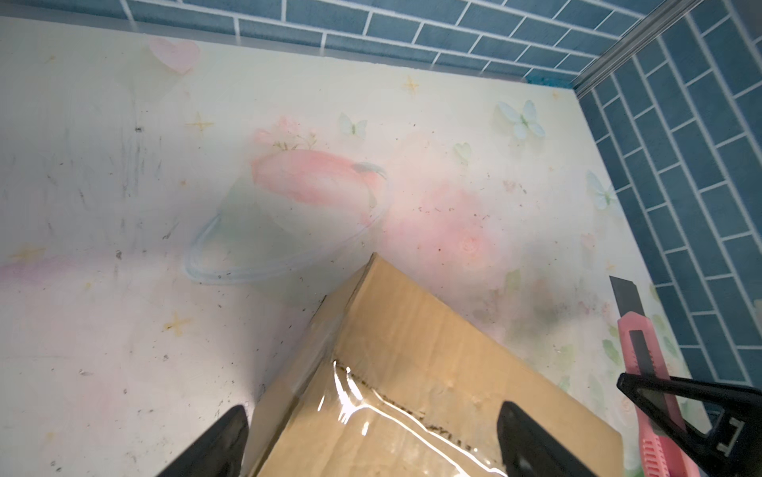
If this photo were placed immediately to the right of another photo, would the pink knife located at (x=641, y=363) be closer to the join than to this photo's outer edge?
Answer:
no
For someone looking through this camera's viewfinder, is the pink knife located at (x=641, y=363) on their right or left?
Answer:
right
